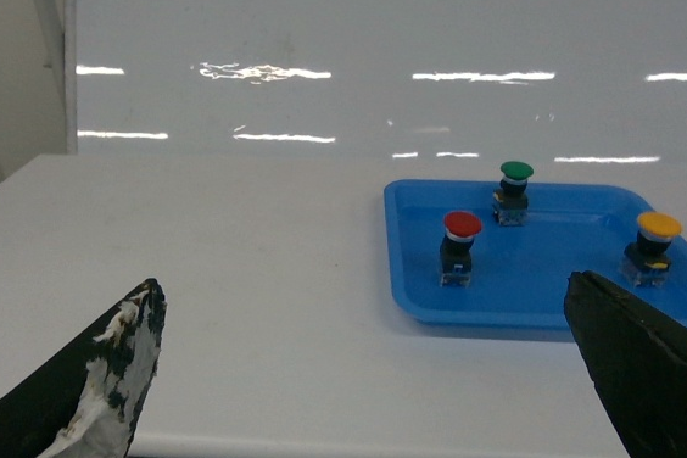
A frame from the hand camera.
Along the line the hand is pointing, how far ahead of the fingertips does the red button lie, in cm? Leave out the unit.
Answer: 32.4
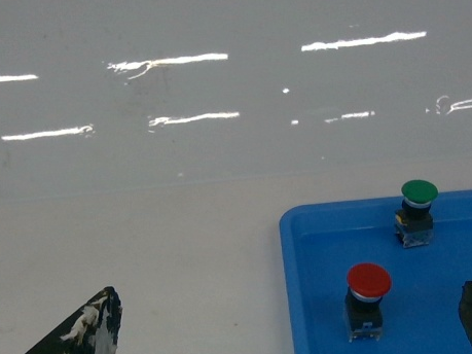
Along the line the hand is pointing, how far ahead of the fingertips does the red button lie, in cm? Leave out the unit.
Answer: 20.3
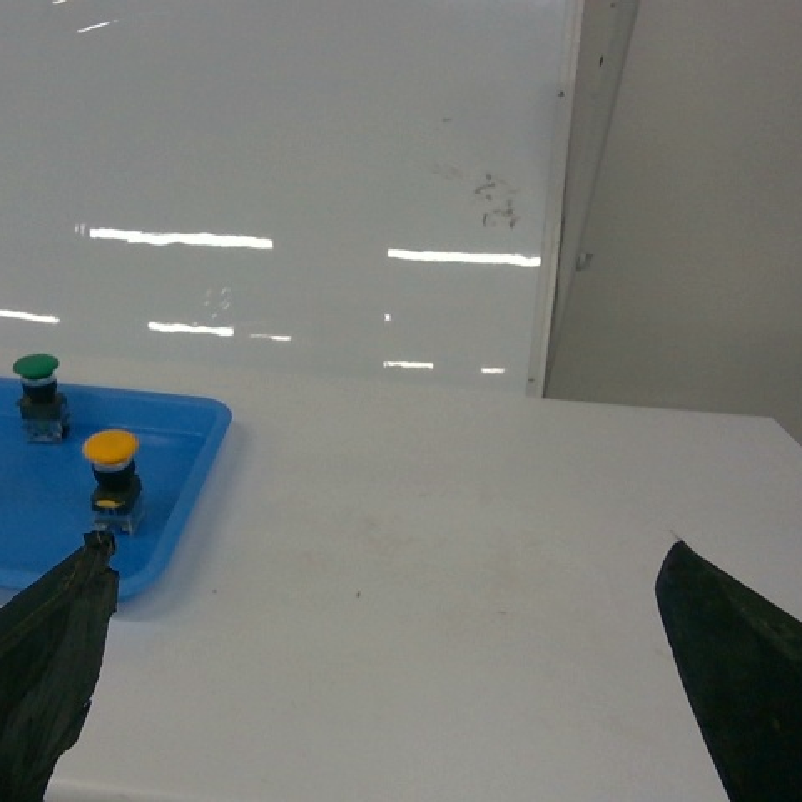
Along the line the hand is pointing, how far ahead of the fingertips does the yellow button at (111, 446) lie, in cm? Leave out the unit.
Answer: 32.2
